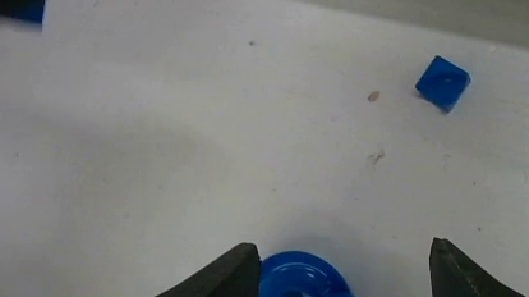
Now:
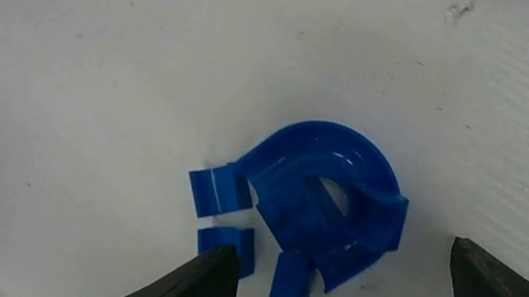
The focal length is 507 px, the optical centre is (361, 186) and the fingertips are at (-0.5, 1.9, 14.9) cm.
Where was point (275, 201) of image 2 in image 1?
out of view
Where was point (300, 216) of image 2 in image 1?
out of view
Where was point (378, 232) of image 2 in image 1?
out of view
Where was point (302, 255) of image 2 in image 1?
out of view
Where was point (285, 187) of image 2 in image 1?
out of view
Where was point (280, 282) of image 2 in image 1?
out of view
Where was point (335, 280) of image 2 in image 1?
out of view
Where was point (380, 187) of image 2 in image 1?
[335, 292]
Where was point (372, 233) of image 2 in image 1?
out of view
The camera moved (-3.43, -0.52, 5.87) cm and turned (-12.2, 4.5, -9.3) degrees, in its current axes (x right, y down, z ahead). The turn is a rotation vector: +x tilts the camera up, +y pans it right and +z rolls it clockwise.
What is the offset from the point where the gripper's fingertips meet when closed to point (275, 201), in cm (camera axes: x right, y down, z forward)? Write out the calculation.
In image 1: out of view, so can't triangulate
Depth ≈ 15.1 cm
Right of the camera = (x - centre x) × depth / focal length = (275 - 361) × 15.1 / 507 = -2.6 cm
Down from the camera = (y - centre y) × depth / focal length = (201 - 186) × 15.1 / 507 = 0.4 cm
Offset = (right, down, depth) - fingertips = (-2.6, 0.4, 15.1) - (-0.5, 1.9, 14.9) = (-2.1, -1.5, 0.2) cm
Between the fingers? maybe
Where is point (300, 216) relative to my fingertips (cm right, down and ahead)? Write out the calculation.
In image 1: out of view, so can't triangulate
Depth ≈ 15.0 cm
Right of the camera = (x - centre x) × depth / focal length = (300 - 361) × 15.0 / 507 = -1.8 cm
Down from the camera = (y - centre y) × depth / focal length = (216 - 186) × 15.0 / 507 = 0.9 cm
Offset = (right, down, depth) - fingertips = (-1.8, 0.9, 15.0) - (-0.5, 1.9, 14.9) = (-1.3, -1.0, 0.1) cm
Between the fingers? maybe
